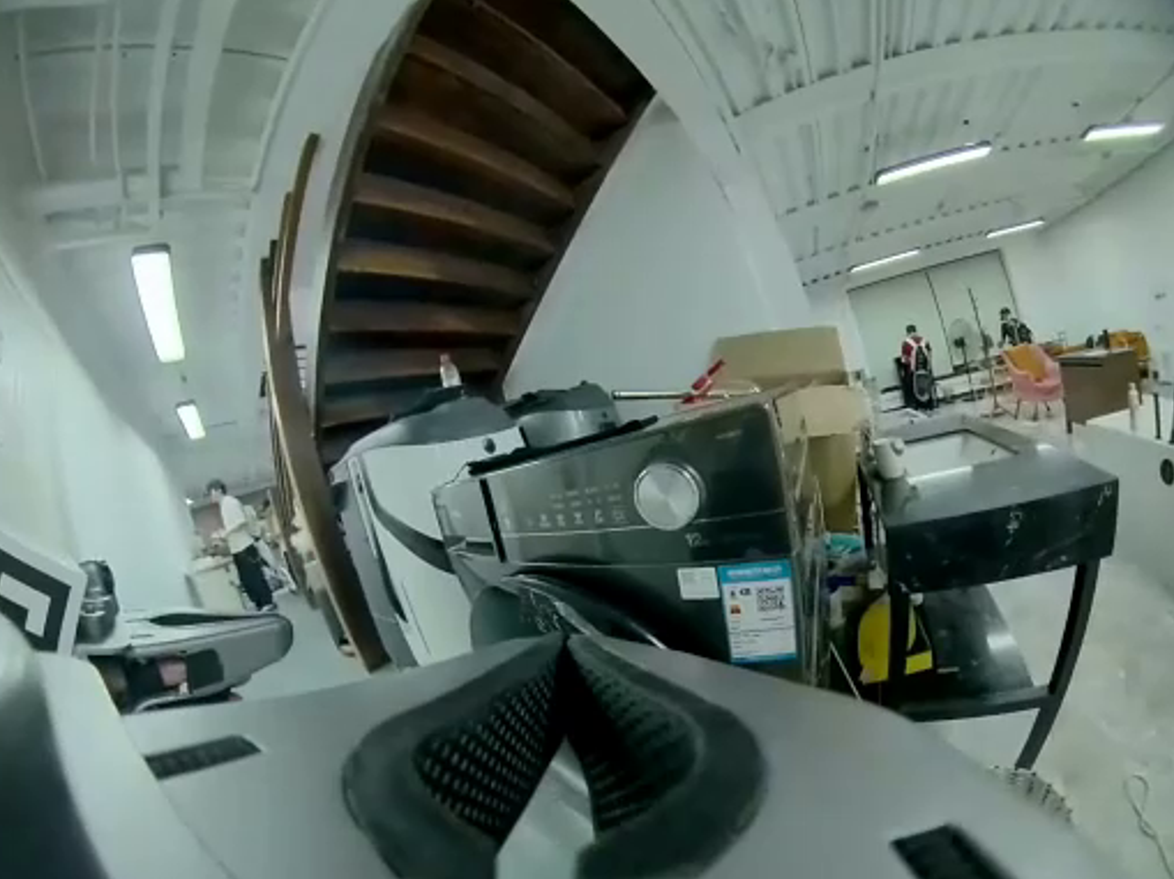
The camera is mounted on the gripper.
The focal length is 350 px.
<question>Estimate the round silver dial's real width, not how big it looks in the image.
1: 2cm 2: 7cm 3: 1cm 4: 4cm</question>
<answer>2</answer>
